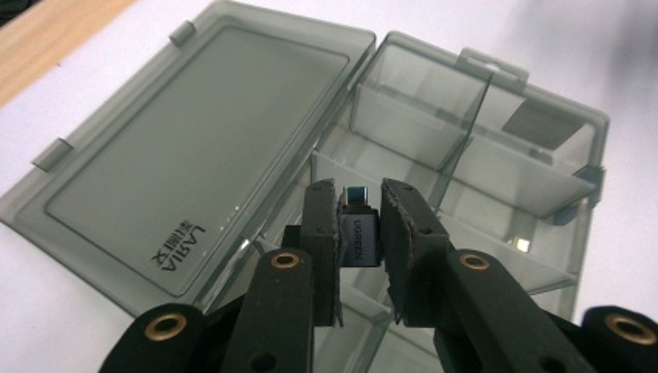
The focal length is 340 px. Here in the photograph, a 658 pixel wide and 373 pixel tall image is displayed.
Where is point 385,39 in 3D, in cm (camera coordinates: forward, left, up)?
(19.9, -3.3, 8.7)

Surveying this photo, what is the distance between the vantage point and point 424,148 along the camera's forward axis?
195 millimetres

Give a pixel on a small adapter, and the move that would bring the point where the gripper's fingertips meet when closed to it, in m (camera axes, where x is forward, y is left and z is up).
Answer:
[359, 233], offset (-0.023, 0.002, -0.005)

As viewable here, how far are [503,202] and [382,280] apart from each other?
0.291ft

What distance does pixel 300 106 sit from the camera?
0.223 metres

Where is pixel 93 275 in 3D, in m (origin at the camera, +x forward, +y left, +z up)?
(0.169, 0.119, -0.045)

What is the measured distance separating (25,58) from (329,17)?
0.754ft

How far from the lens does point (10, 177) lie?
19.7cm

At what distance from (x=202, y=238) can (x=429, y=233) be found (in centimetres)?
12.8

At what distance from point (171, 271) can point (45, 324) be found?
2.68 inches

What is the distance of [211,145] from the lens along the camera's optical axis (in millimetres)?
209

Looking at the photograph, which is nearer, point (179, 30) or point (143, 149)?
point (143, 149)

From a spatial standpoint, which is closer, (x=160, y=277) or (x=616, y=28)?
(x=160, y=277)

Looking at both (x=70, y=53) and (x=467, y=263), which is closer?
(x=467, y=263)

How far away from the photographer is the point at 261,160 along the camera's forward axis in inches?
8.08

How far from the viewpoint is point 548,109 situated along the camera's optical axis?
19.0 cm

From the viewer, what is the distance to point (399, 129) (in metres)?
0.193

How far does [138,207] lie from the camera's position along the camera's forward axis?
0.619ft
